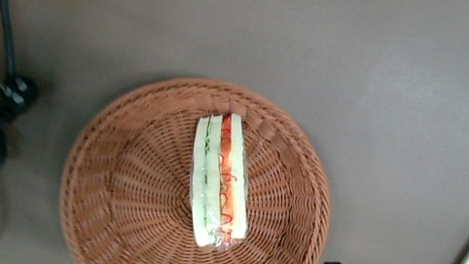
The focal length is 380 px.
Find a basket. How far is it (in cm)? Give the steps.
Position in the image: (126, 180)
Edges: (60, 205), (329, 205)
Size in the image = 329 - 60 = 269 px
Real size ~ 29.2 cm
Distance = focal length * real size / size in the image = 380 * 29.2 / 269 = 41.2 cm
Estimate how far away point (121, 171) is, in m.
0.440
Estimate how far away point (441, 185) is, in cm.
46.5
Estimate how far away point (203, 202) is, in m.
0.348
